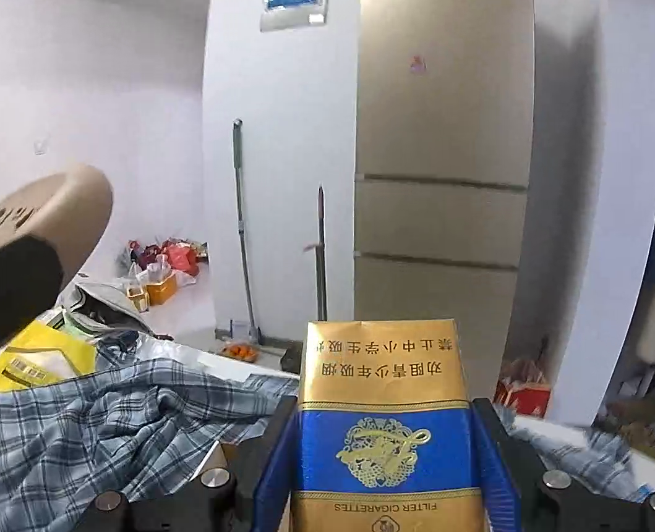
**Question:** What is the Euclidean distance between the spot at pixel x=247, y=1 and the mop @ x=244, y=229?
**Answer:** Approximately 1.18 m

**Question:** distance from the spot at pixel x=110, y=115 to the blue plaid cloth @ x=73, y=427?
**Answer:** Approximately 2.90 m

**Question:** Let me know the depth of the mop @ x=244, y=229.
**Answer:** Approximately 1.87 m

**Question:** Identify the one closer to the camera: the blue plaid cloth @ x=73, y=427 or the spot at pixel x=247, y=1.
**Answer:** The blue plaid cloth @ x=73, y=427

